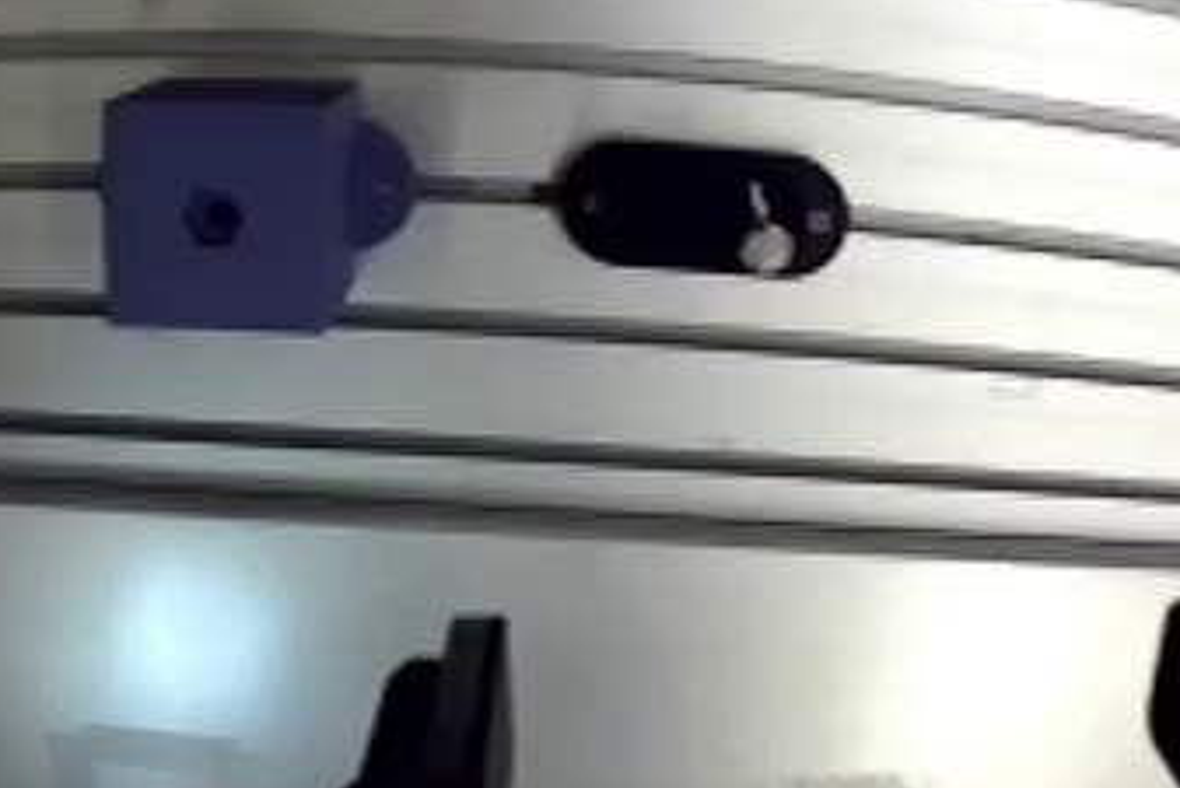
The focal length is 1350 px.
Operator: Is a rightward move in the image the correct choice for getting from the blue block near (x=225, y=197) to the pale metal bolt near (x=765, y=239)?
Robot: yes
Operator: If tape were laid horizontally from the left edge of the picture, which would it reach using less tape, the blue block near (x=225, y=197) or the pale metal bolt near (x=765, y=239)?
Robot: the blue block
